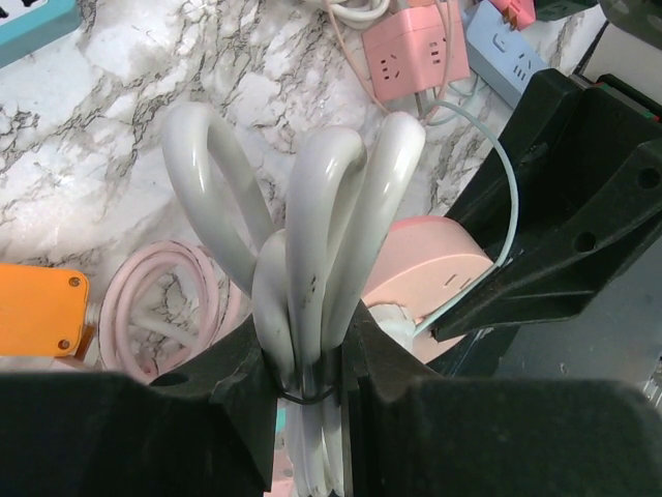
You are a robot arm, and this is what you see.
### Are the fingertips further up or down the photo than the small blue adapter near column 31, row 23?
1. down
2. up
1

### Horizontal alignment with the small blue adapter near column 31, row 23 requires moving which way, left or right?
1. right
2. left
2

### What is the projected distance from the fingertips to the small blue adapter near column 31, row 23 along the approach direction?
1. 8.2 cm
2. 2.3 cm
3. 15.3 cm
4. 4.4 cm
3

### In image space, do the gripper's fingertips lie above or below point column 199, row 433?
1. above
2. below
1

